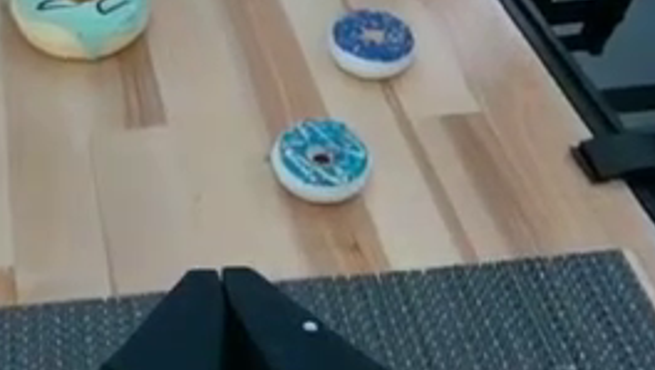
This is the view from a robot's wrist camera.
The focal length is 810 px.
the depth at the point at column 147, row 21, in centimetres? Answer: 48.5 cm
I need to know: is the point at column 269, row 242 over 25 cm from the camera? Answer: yes
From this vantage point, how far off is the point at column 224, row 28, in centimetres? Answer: 49.3 cm
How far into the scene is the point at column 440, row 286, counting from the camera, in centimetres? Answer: 39.6 cm
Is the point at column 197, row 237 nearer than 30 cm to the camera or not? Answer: no
